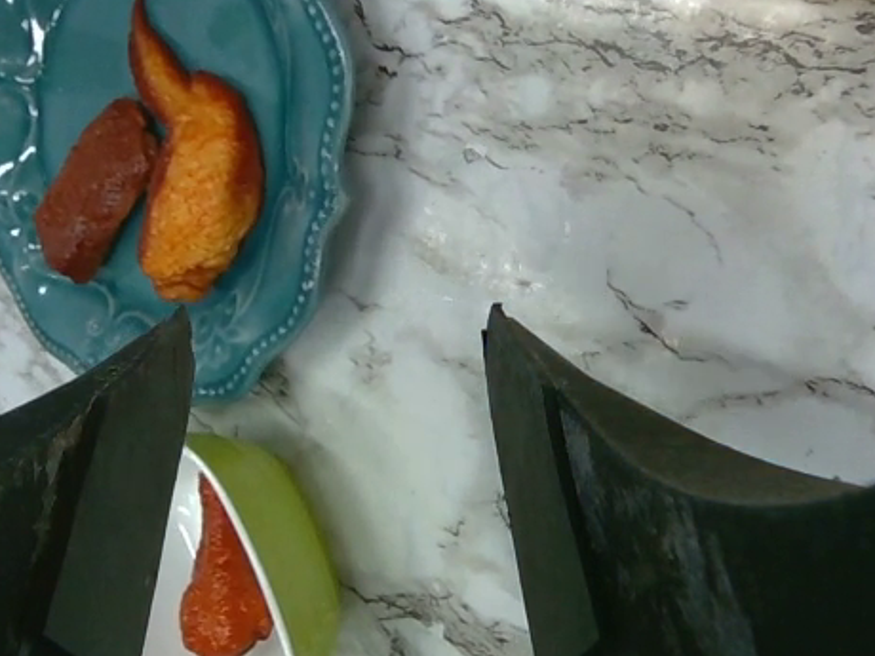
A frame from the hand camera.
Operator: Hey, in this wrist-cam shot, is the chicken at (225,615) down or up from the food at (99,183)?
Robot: Down
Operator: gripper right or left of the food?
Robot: Right
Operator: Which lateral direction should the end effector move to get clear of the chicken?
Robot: Right
